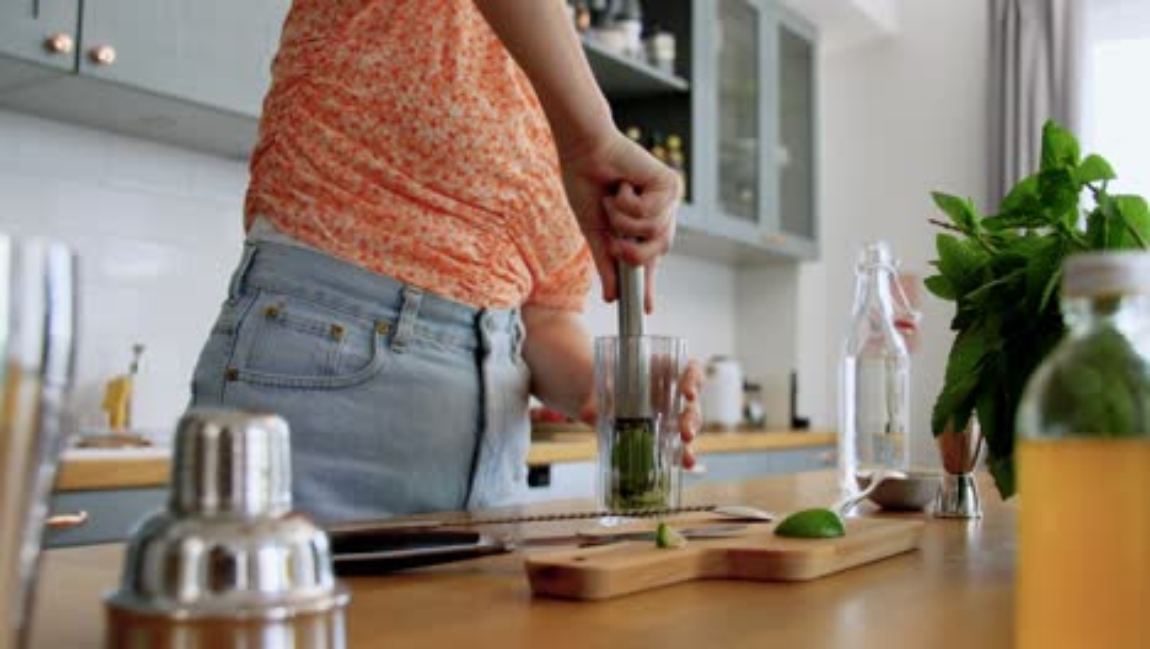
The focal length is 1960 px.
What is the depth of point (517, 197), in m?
1.871
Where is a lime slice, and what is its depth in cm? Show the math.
Location: (812, 524)
Opposite edges: (775, 529), (841, 524)
Apparent size = sqrt((841 - 775)**2 + (529 - 524)**2) = 66 px
True size ~ 4.8 cm
Distance = focal length * true size / apparent size = 1960 * 4.8 / 66 = 142.5 cm
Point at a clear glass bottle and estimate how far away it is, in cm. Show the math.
Location: (873, 377)
Opposite edges: (853, 492), (878, 242)
Apparent size = sqrt((878 - 853)**2 + (492 - 242)**2) = 251 px
True size ~ 24.3 cm
Distance = focal length * true size / apparent size = 1960 * 24.3 / 251 = 189.8 cm
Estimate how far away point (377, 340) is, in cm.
178.2
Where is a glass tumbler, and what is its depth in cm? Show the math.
Location: (640, 421)
Opposite edges: (637, 507), (640, 338)
Apparent size = sqrt((640 - 637)**2 + (507 - 338)**2) = 169 px
True size ~ 13.7 cm
Distance = focal length * true size / apparent size = 1960 * 13.7 / 169 = 158.9 cm
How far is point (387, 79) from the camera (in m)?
1.812
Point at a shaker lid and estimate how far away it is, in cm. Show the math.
Location: (232, 463)
Opposite edges: (175, 460), (291, 470)
Apparent size = sqrt((291 - 175)**2 + (470 - 460)**2) = 116 px
True size ~ 5.8 cm
Distance = focal length * true size / apparent size = 1960 * 5.8 / 116 = 98.0 cm
